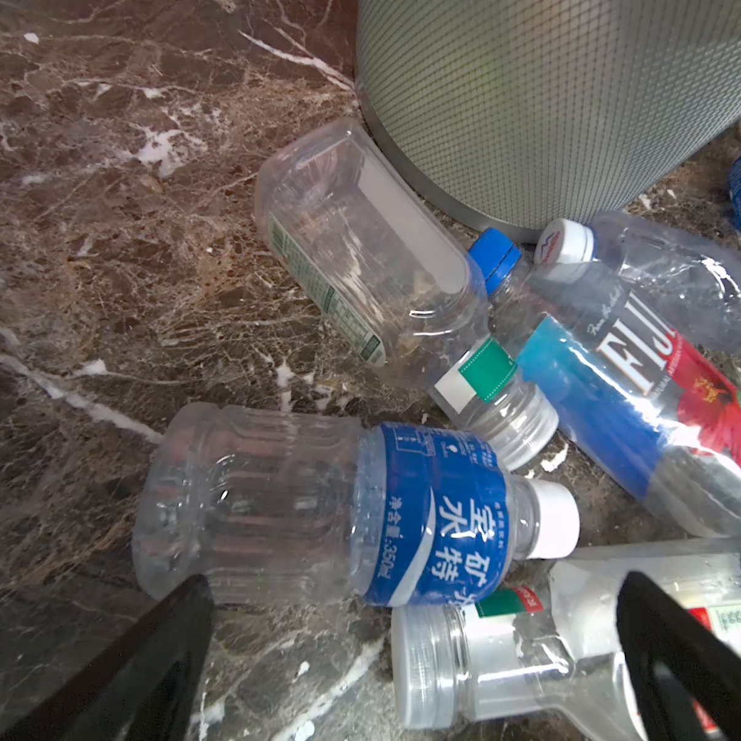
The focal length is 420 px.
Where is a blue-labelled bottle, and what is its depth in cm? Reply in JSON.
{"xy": [306, 507], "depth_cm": 13.3}
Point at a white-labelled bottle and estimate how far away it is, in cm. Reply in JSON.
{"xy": [376, 260], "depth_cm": 17.5}
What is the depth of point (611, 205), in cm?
25.3
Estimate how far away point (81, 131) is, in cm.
21.0
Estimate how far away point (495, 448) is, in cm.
18.5
